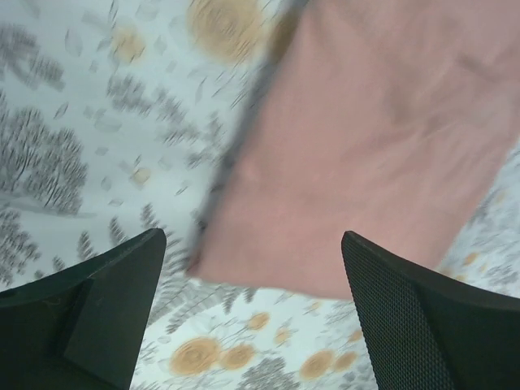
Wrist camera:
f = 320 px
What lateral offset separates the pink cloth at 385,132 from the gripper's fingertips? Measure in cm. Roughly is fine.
right by 10 cm
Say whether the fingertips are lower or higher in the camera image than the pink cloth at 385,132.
lower
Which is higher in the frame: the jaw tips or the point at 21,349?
the jaw tips
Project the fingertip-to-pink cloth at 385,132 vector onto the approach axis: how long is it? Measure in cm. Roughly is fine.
~10 cm
